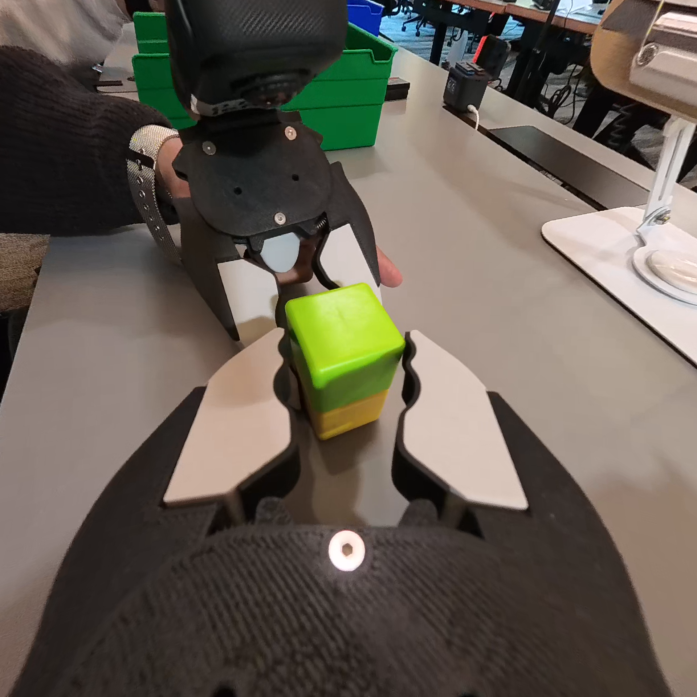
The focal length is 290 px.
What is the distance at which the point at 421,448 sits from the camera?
0.074 m

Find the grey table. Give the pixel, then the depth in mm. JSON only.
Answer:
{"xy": [471, 264], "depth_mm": 284}

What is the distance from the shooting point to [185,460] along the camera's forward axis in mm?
69

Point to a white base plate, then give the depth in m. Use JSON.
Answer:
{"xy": [603, 245], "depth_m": 0.308}

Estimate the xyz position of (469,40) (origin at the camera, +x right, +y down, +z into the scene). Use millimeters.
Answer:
(1441, -3652, 3471)

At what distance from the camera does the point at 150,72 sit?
280 mm

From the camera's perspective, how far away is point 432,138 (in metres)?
0.456

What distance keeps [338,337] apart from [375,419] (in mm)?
80

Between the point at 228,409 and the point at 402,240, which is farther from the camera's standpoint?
the point at 402,240

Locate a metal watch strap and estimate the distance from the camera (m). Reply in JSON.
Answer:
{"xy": [147, 196], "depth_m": 0.200}

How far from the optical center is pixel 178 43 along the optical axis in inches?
3.28

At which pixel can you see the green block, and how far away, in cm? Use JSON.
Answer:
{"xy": [339, 331], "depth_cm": 12.2}

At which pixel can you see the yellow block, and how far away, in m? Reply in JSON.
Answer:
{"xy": [347, 415], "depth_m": 0.154}

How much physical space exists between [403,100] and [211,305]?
632mm

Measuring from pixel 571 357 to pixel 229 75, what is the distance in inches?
10.43

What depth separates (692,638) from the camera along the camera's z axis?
0.135 m

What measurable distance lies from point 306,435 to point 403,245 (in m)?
0.212

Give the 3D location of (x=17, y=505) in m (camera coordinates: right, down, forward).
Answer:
(-0.170, 0.081, 0.150)

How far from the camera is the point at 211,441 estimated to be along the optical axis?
0.074 m

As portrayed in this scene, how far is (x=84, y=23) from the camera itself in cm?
48.0

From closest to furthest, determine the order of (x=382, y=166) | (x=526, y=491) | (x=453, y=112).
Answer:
(x=526, y=491) < (x=382, y=166) < (x=453, y=112)

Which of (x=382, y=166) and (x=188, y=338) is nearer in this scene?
(x=188, y=338)
